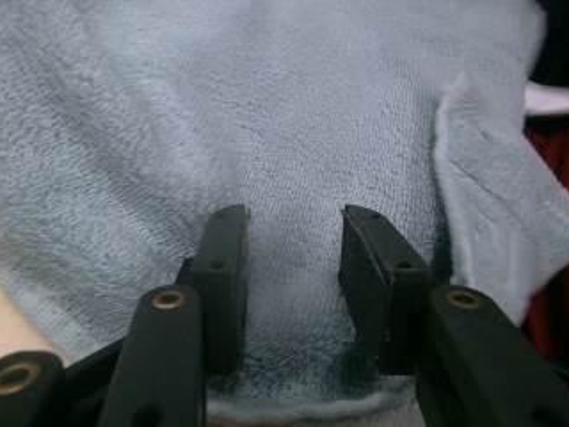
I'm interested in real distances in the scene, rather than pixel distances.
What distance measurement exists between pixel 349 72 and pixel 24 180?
13.9 centimetres

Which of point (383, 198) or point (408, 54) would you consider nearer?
point (383, 198)

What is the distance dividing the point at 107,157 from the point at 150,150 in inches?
0.50

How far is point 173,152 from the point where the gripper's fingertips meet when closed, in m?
0.045

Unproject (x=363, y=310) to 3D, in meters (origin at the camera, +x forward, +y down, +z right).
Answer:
(0.088, 0.022, 0.018)

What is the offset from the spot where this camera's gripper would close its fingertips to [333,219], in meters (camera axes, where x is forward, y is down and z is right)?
(0.015, -0.006, 0.014)

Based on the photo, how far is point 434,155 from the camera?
0.504 ft

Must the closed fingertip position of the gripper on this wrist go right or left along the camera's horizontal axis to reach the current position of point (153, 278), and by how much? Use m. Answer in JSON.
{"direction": "left", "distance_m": 0.037}

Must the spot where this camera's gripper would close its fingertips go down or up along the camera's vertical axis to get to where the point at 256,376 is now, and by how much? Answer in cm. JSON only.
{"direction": "down", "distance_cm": 3.3}

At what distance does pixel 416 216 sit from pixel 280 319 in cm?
6.7

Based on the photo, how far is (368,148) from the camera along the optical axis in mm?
155

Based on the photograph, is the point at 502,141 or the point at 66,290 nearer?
the point at 66,290

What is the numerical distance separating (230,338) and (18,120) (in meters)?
0.093

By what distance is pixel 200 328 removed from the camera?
0.062 m

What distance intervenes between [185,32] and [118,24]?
1.13 inches

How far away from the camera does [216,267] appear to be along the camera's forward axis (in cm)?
7.7

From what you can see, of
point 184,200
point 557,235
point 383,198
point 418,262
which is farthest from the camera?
point 557,235

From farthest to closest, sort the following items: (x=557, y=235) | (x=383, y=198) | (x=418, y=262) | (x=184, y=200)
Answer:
(x=557, y=235), (x=383, y=198), (x=184, y=200), (x=418, y=262)

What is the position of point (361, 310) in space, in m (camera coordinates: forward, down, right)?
(0.089, 0.022, 0.017)

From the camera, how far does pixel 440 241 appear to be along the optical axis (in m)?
0.140

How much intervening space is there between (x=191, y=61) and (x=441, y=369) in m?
0.145

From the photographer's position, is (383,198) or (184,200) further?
(383,198)

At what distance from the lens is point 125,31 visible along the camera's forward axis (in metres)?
0.159

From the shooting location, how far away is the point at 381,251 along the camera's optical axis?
0.272 feet

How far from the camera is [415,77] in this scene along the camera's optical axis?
7.18 inches

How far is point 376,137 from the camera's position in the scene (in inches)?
6.30

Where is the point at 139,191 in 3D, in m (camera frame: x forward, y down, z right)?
(0.110, -0.006, -0.042)
